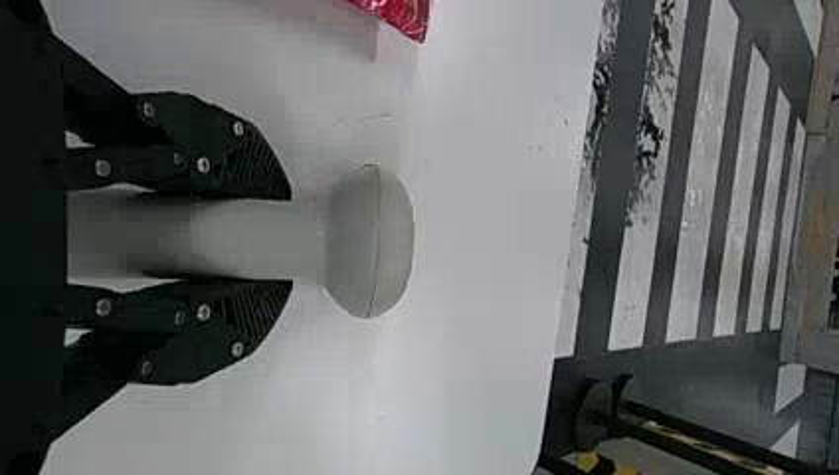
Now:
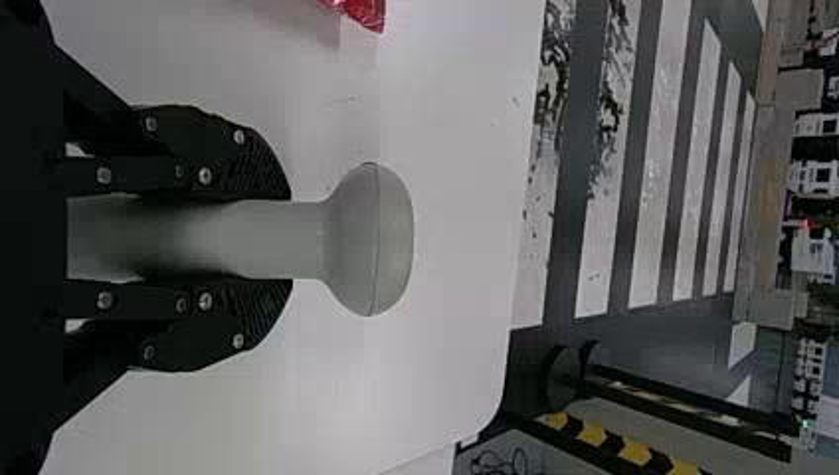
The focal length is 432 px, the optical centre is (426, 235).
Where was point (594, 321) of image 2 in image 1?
[628, 355]
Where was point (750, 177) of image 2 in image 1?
[800, 208]
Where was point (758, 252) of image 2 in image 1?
[808, 288]
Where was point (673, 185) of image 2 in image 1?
[716, 214]
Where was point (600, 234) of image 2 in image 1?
[637, 263]
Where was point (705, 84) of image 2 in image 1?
[751, 110]
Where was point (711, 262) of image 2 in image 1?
[755, 297]
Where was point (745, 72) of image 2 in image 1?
[794, 99]
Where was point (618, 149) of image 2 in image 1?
[658, 176]
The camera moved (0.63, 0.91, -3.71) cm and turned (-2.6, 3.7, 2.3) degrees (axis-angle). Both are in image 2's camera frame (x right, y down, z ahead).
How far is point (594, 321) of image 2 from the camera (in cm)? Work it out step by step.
Match in image 1: (628, 355)
Lens distortion: small
Corrected for the turn = (628, 355) rotated by (2.6, -3.7, -2.3) degrees = (597, 324)
Disparity in x = 597 − 594 = 3 px, too small to triangulate
Depth ≈ 237.9 cm
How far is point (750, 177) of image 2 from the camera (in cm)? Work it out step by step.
Match in image 1: (800, 208)
Lens distortion: small
Corrected for the turn = (800, 208) rotated by (2.6, -3.7, -2.3) degrees = (754, 176)
Disparity in x = 754 − 750 = 4 px, too small to triangulate
Depth ≈ 519.1 cm
